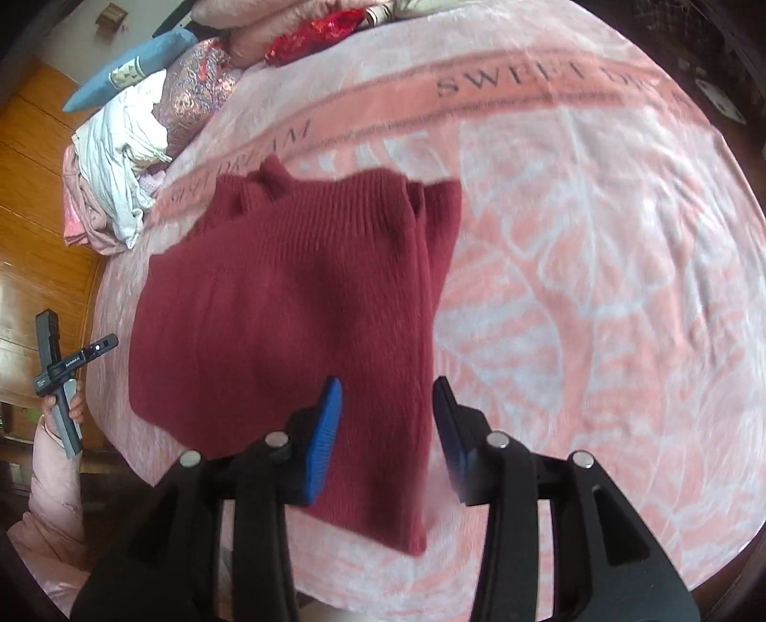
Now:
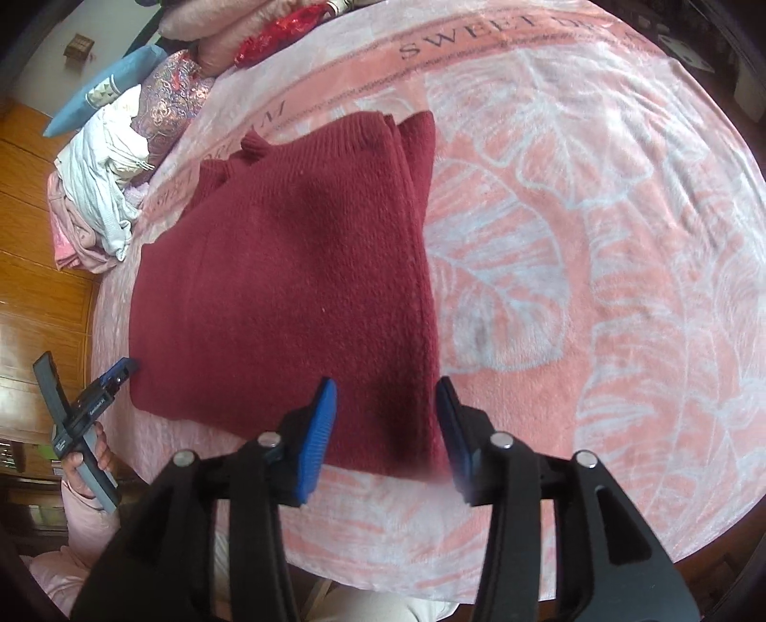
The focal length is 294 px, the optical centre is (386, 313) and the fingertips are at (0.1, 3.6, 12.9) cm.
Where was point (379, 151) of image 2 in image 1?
[399, 245]
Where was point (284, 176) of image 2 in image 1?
[299, 242]
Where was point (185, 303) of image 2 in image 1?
[190, 333]
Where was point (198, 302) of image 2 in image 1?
[204, 340]
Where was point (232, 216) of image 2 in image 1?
[244, 266]
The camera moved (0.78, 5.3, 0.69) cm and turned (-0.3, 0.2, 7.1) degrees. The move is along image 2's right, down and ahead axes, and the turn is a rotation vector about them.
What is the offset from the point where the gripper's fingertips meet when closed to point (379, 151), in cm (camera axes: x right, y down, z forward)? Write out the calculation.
In image 1: (399, 245)
Lens distortion: too large to triangulate
Depth: about 17.7 cm
Right of the camera: about -0.4 cm
Down from the camera: about -10.9 cm
From the fingertips = (right, down, depth) - fingertips = (-0.4, -10.9, 17.7) - (0.1, 3.6, 12.9) = (-0.5, -14.5, 4.8) cm
Is that point where the fingertips would close? no
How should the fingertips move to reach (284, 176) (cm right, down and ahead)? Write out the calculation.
In image 1: (299, 242)
Lens distortion: too large to triangulate
Depth: about 21.7 cm
Right of the camera: about -8.5 cm
Down from the camera: about -11.5 cm
From the fingertips = (right, down, depth) - fingertips = (-8.5, -11.5, 21.7) - (0.1, 3.6, 12.9) = (-8.6, -15.1, 8.8) cm
Is that point where the fingertips would close? no
